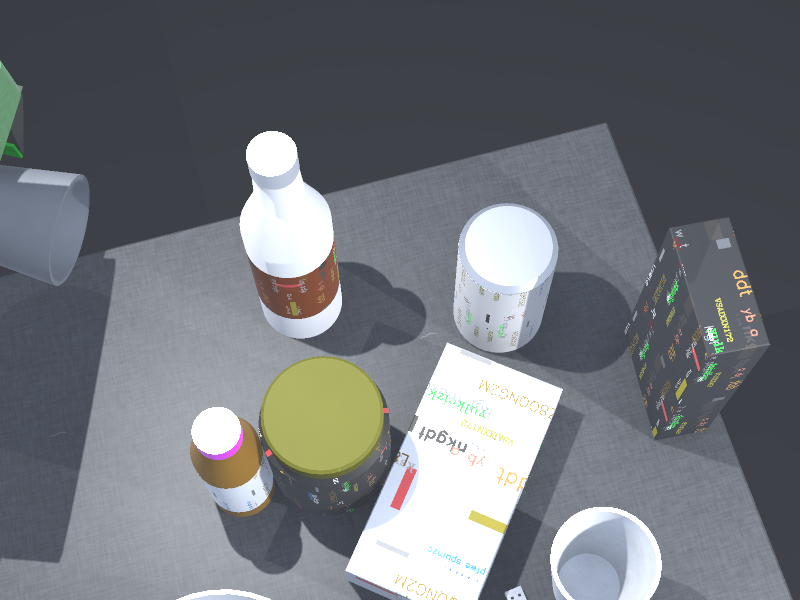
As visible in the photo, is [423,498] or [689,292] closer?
[689,292]

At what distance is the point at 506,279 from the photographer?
849 millimetres

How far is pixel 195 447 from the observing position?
0.818 m

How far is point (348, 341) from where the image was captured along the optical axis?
96.4 cm

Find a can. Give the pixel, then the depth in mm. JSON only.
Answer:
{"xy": [503, 276], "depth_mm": 850}

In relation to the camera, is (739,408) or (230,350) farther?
(739,408)

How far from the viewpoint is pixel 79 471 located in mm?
928

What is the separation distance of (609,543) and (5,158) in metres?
1.269

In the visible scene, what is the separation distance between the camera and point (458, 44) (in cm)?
192.7

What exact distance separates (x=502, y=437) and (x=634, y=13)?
1.206 metres

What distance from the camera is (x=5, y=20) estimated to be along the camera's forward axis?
6.395ft

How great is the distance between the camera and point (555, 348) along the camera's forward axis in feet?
3.151

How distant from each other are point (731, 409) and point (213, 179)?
78.0 centimetres

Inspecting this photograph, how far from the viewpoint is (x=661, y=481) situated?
922 mm

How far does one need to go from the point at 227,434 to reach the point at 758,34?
1386 millimetres

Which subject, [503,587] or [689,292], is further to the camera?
[503,587]

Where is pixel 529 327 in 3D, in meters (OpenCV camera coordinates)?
(0.092, 0.020, 0.924)

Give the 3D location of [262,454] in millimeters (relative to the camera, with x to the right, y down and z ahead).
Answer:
(-89, 100, 845)
